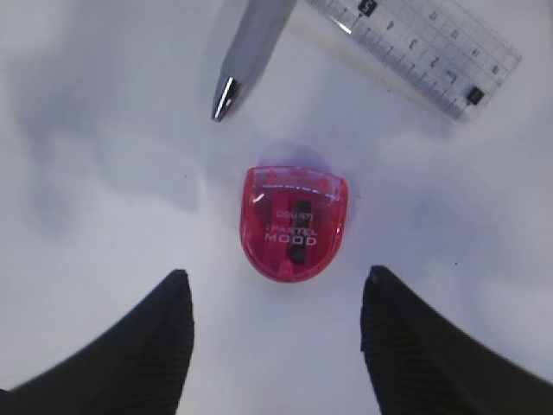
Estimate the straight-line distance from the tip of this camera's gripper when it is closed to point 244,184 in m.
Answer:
0.041

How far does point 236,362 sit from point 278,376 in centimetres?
2.0

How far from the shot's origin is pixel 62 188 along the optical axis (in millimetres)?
162

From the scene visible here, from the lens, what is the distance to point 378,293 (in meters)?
0.101

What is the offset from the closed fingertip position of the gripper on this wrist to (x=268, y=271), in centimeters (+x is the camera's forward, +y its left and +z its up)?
(2.9, 0.2, -0.3)

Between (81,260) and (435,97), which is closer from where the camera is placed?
(435,97)

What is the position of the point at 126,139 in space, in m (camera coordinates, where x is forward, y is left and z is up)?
(0.156, 0.056, 0.019)

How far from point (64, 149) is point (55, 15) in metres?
0.046

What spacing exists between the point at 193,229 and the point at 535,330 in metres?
0.147

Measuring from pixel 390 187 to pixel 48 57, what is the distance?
0.428ft

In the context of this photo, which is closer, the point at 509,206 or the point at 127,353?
the point at 127,353

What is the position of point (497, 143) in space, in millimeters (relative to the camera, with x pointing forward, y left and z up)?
(155, -79, 17)

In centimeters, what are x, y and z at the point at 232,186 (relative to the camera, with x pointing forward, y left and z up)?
(16.1, 1.7, 0.2)

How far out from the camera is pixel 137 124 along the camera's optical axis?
15.5 centimetres

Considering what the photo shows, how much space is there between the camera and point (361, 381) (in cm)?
18.6

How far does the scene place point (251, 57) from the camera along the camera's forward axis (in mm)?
140

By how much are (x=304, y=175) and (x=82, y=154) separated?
0.272 feet

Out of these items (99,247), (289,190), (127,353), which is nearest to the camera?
(127,353)

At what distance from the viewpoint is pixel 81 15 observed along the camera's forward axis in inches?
5.70

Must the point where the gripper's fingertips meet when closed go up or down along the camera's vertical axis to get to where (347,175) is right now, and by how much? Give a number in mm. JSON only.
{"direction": "up", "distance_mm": 31}

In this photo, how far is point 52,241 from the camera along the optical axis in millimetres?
169

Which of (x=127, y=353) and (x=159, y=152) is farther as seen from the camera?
(x=159, y=152)

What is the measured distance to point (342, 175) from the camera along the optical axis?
15.9 centimetres

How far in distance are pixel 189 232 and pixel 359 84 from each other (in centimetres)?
8.5

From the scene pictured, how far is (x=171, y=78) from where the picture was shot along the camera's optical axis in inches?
5.89

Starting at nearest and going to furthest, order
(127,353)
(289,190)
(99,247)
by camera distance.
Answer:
(127,353) → (289,190) → (99,247)

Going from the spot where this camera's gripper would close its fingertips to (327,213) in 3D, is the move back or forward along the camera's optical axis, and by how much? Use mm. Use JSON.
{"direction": "forward", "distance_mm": 25}
